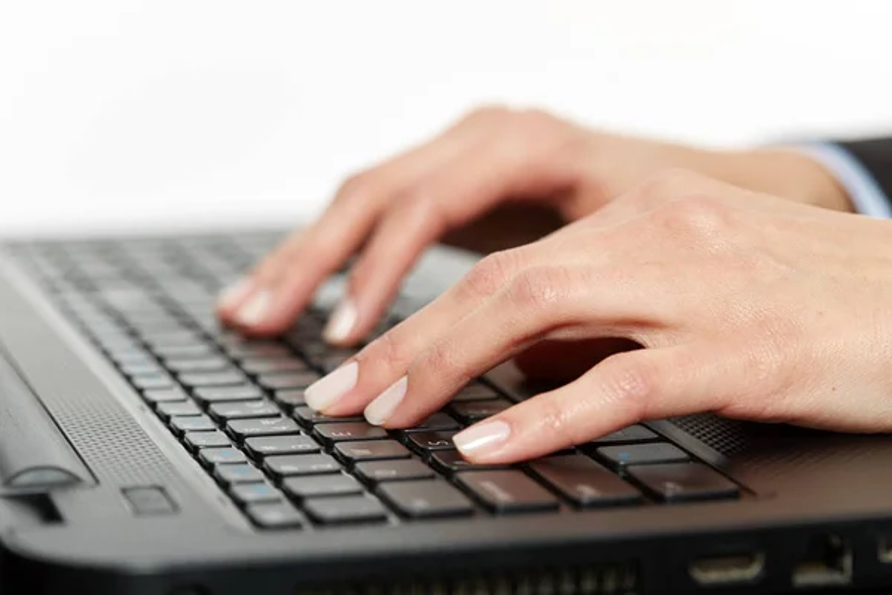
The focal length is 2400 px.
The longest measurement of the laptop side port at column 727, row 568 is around 0.6 inches.
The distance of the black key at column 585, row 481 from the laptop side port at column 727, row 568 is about 1.5 inches.
